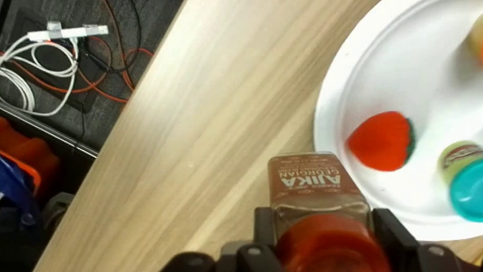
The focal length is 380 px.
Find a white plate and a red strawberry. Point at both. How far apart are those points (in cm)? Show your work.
White plate: pixel (335, 109), depth ≈ 28.9 cm
Red strawberry: pixel (383, 140), depth ≈ 30.1 cm
Difference across the image ≈ 4.6 cm
Depth difference = 30.1 - 28.9 = 1.2 cm
Total distance = √(difference across the image² + depth difference²) = √(4.6² + 1.2²) = 4.8 cm
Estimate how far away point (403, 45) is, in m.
0.280
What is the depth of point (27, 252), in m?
1.022
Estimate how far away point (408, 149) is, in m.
0.303
